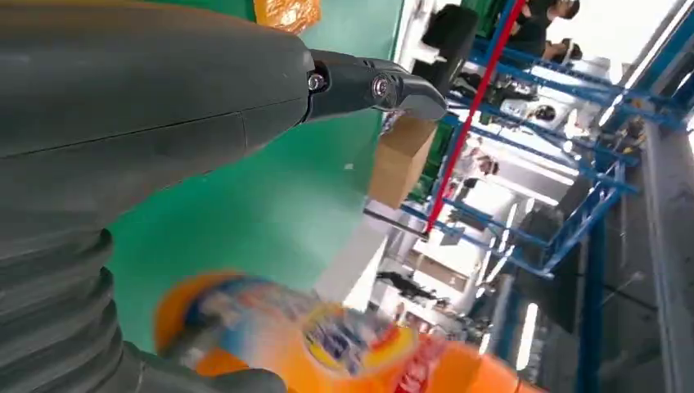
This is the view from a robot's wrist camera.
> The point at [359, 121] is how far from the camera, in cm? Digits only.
80.8
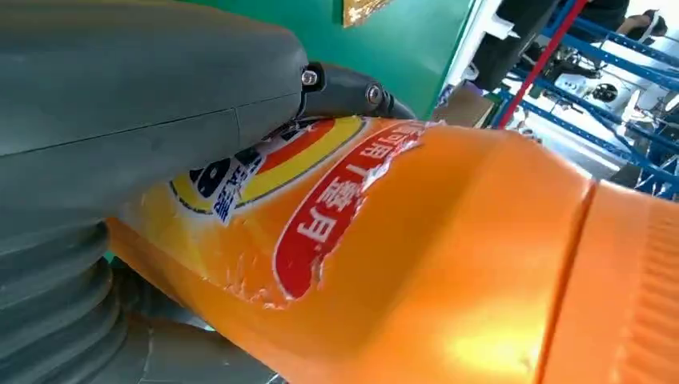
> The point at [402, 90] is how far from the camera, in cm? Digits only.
66.3
